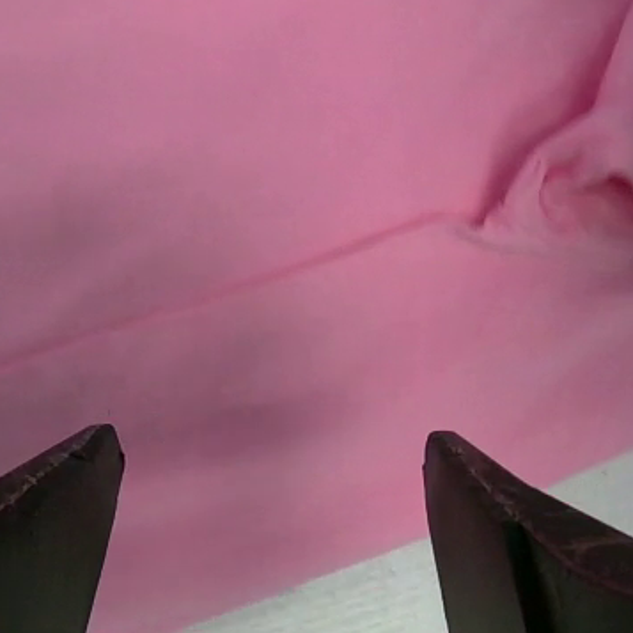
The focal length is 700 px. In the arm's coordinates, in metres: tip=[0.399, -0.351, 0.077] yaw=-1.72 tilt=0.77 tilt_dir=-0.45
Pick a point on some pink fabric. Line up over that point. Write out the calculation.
Pink fabric: pixel (281, 208)
Where the gripper would land: (222, 393)
Gap right in the image ~ 0.017 m
Gap up in the image ~ 0.053 m
Image right, in the arm's axes = (cos(yaw), sin(yaw)) = (cos(-1.72), sin(-1.72)) = (-0.149, -0.989)
Image up, in the arm's axes = (-sin(yaw), cos(yaw)) = (0.989, -0.149)
Move = gap right * image right + gap up * image up = 0.017 * (-0.149, -0.989) + 0.053 * (0.989, -0.149) = (0.050, -0.025) m
Target = tip + move = (0.399, -0.351) + (0.050, -0.025) = (0.449, -0.376) m
Length of the move = sqrt(0.050**2 + (-0.025)**2) = 0.056 m
Lined up to begin with (within 0.02 m)? 0.056 >= 0.02, so no
